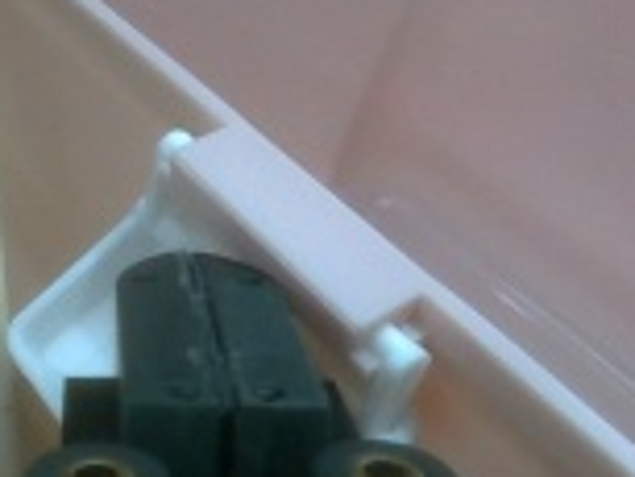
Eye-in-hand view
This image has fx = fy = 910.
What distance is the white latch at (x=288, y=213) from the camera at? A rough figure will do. 9cm
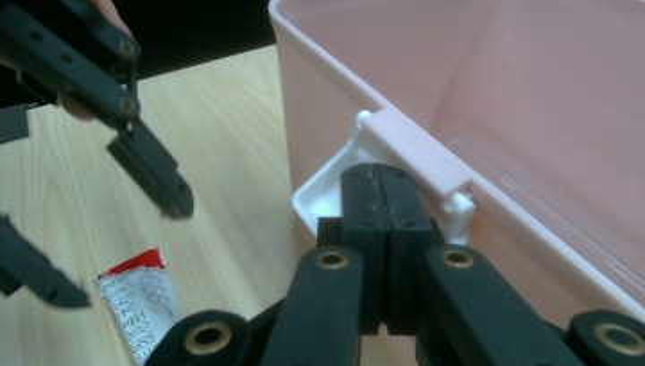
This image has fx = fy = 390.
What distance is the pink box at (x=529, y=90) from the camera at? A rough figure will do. 24cm
